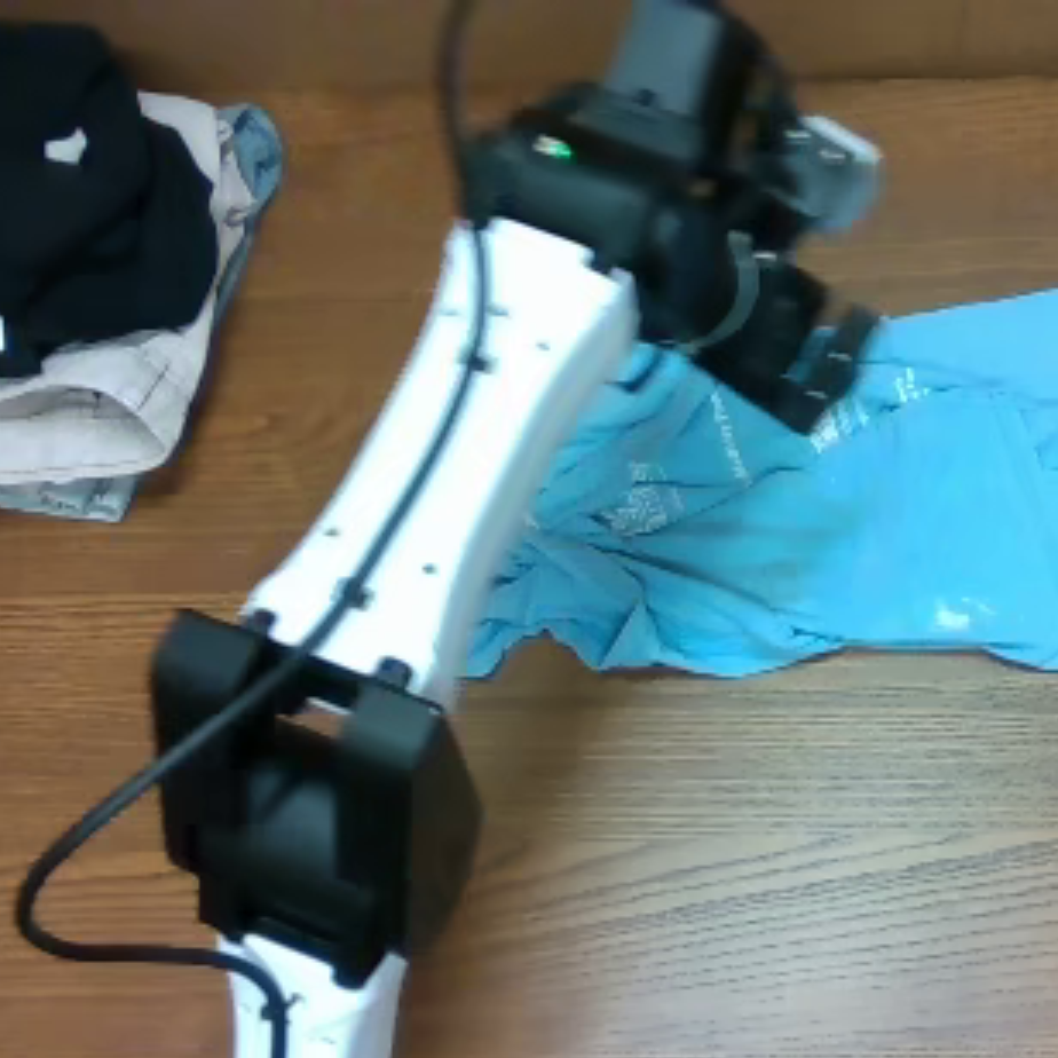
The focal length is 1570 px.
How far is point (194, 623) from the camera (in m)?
0.487
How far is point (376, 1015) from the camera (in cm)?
61.4
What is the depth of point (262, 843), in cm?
52.3
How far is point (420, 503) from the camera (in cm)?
50.9
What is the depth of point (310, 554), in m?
0.502
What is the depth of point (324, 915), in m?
0.528
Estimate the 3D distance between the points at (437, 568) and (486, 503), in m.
0.034
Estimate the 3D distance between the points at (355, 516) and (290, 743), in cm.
8.9
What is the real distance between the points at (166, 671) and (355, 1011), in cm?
16.0
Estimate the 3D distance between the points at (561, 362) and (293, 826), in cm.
18.3
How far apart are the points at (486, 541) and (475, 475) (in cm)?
3.0
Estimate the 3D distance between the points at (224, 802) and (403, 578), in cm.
9.4
